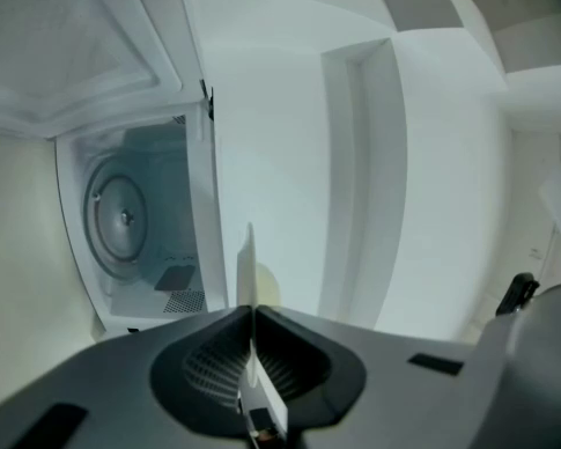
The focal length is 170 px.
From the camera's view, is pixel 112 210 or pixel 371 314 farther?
pixel 371 314

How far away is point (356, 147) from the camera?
1.753 ft

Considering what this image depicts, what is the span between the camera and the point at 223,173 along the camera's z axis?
447 mm

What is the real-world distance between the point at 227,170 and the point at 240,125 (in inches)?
5.16

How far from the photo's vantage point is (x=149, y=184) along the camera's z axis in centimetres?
35.4

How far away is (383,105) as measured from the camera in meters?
0.441

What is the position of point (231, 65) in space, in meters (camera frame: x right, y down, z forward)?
(-0.123, -0.454, 0.375)

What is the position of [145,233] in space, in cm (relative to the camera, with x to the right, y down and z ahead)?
(-31.5, 2.2, 33.5)

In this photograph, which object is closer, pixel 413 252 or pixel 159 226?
pixel 159 226

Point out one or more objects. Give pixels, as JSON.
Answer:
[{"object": "plate", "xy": [245, 267]}]

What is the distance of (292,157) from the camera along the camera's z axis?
1.601 ft

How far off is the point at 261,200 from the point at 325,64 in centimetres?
49.4

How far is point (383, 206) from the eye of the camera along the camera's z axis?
51.8 centimetres

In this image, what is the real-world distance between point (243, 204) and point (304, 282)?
0.351 metres

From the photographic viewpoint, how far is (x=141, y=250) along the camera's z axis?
0.312 m

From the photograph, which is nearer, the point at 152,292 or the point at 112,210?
the point at 112,210

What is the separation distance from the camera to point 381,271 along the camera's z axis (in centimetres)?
53.7

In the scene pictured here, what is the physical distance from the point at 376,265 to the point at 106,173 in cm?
74.4
